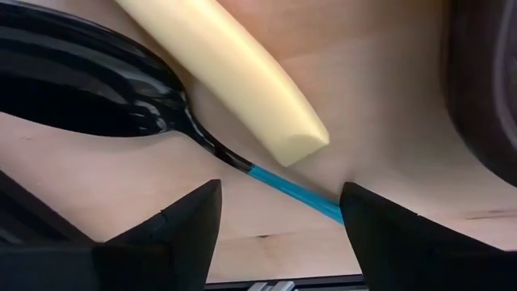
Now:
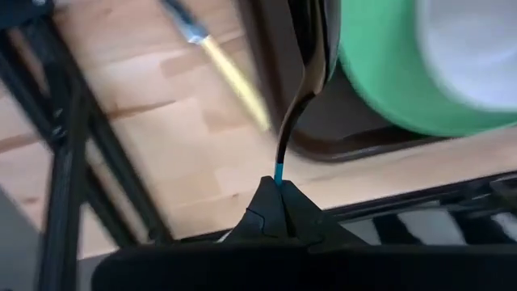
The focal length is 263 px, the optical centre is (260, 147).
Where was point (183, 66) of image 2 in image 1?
out of view
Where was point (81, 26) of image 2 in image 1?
out of view
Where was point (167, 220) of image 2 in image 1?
hidden
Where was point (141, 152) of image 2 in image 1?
[16, 158]
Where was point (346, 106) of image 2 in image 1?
out of view
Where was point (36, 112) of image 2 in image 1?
out of view
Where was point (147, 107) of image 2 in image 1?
out of view
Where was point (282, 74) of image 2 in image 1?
out of view
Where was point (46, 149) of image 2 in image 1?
out of view
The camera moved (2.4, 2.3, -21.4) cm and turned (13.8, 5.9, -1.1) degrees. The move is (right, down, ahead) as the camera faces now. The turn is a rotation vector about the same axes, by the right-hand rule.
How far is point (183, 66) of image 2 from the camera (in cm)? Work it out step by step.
In image 1: out of view, so can't triangulate
Depth by eye ~ 26.6 cm
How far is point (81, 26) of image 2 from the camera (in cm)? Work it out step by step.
In image 1: out of view, so can't triangulate
Depth by eye ~ 25.3 cm
